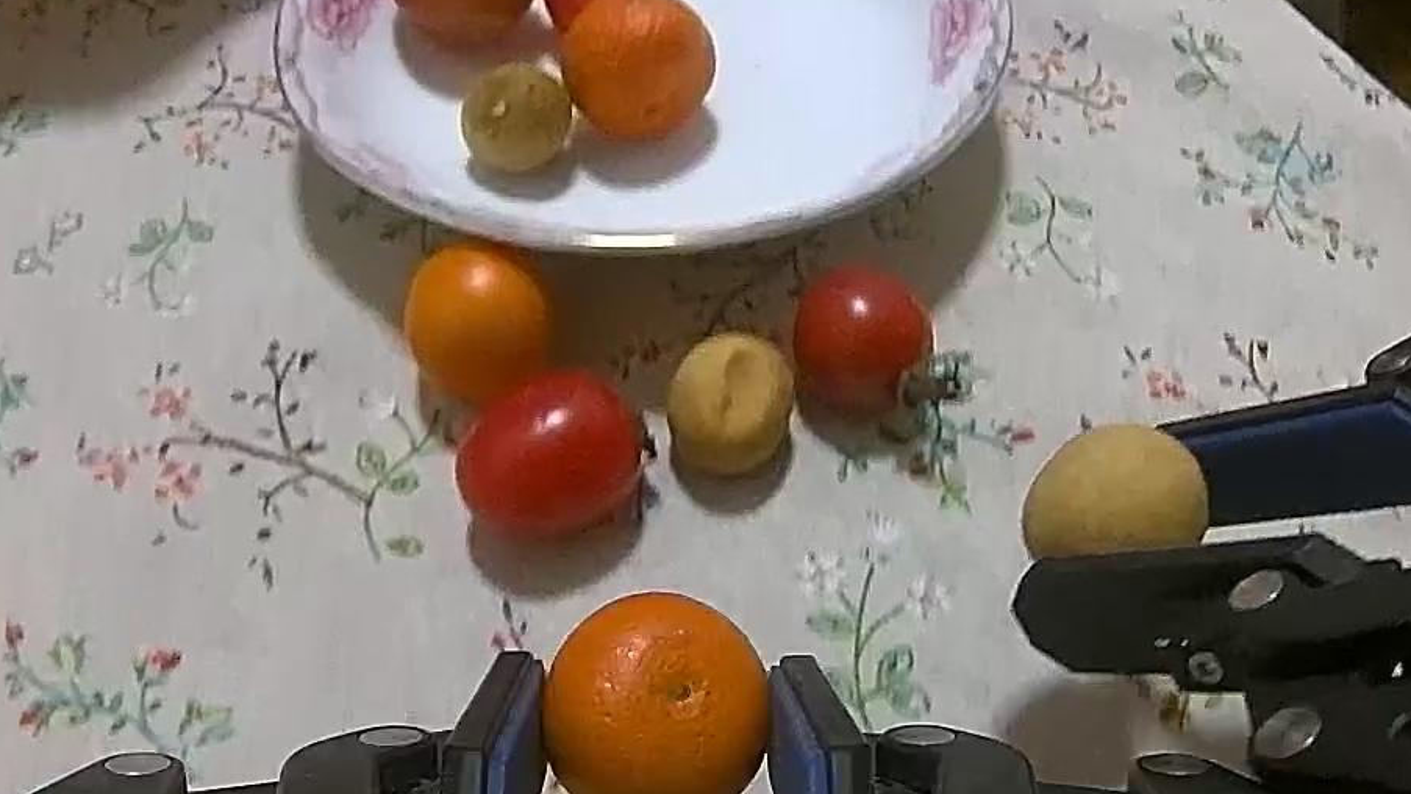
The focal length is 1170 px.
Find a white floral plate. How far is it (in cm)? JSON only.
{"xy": [853, 5], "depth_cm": 30.6}
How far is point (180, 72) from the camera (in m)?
0.311
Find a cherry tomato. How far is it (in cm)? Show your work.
Position in the image: (550, 455)
Opposite edges: (468, 507), (631, 410)
Size in pixels = sqrt((631 - 468)^2 + (507 - 410)^2) = 190 px
Real size ≈ 3.5 cm
Distance from the camera = focal length * real size / size in pixels = 1170 * 3.5 / 190 = 21.6 cm
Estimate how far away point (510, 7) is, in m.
0.287
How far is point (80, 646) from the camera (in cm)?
21.0
